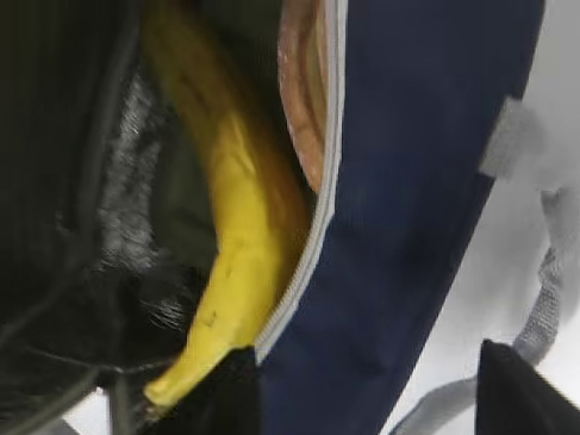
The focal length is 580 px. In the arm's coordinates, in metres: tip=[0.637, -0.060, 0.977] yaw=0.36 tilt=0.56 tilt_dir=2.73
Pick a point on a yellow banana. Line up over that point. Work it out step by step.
Yellow banana: at (257, 202)
Spot straight below the gripper: (512, 296)
Error right in the picture ≈ -0.088 m
Error up in the picture ≈ 0.045 m
Picture right, in the arm's axes = (cos(yaw), sin(yaw)) = (cos(0.36), sin(0.36)) = (0.936, 0.352)
Picture up, in the arm's axes = (-sin(yaw), cos(yaw)) = (-0.352, 0.936)
Move = error right × picture right + error up × picture up = -0.088 × (0.936, 0.352) + 0.045 × (-0.352, 0.936) = (-0.098, 0.011) m
Goal = tip + move = (0.637, -0.060) + (-0.098, 0.011) = (0.539, -0.049) m
Distance to move = √((-0.098)² + 0.011²) = 0.099 m
Lined up before the move (within 0.02 m)? 0.099 ≥ 0.02, so no
